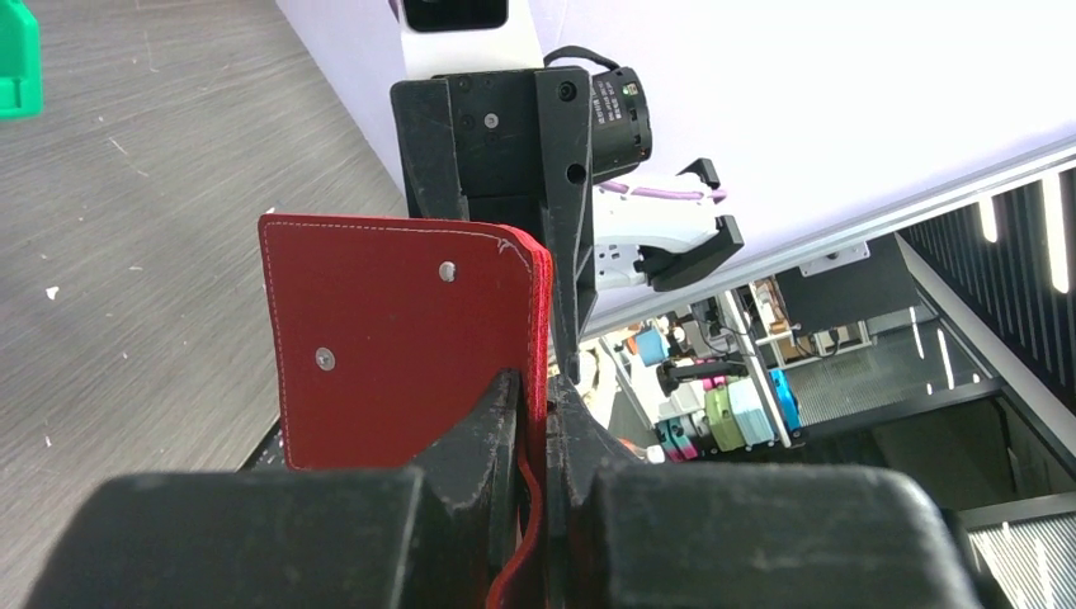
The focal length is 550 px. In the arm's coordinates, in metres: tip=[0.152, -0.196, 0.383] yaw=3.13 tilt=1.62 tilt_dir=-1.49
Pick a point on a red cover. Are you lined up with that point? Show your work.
Red cover: pixel (420, 333)
Where the gripper would land, going straight down: (402, 422)
Offset right in the image ≈ -0.021 m, after correcting for the viewing angle (in raw pixels, the point is right of the landing spot)
Offset up in the image ≈ 0.008 m
Image right, in the arm's axes = (cos(yaw), sin(yaw)) = (cos(3.13), sin(3.13)) = (-1.000, 0.012)
Image up, in the arm's axes = (-sin(yaw), cos(yaw)) = (-0.012, -1.000)
Move = offset right · image right + offset up · image up = -0.021 · (-1.000, 0.012) + 0.008 · (-0.012, -1.000) = (0.021, -0.008) m
Target = tip + move = (0.152, -0.196) + (0.021, -0.008) = (0.173, -0.204) m
Distance to move = √(0.021² + (-0.008)²) = 0.022 m
Lined up (within 0.02 m)? 0.022 ≥ 0.02, so no
